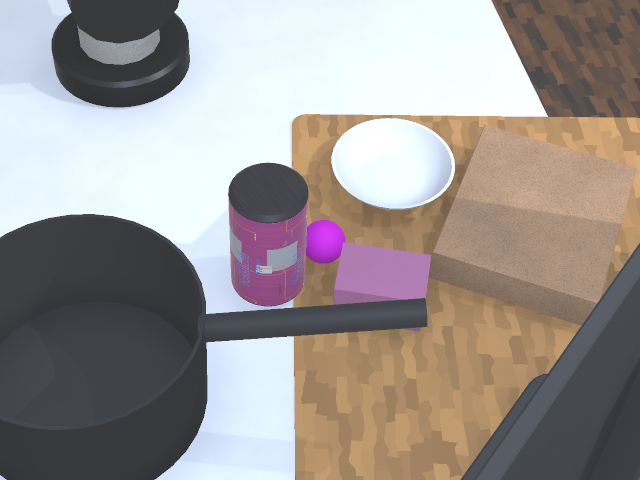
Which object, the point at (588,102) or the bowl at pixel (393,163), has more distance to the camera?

point at (588,102)

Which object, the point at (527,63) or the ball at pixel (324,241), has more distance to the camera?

point at (527,63)

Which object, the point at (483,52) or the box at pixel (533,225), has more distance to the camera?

point at (483,52)

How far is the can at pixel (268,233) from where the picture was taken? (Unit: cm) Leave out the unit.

96.2

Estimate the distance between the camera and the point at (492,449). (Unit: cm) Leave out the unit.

95.1

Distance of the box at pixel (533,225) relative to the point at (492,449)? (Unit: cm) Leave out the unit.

22.1

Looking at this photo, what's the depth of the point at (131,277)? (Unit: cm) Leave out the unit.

100.7

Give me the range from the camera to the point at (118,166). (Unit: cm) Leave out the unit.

114.7

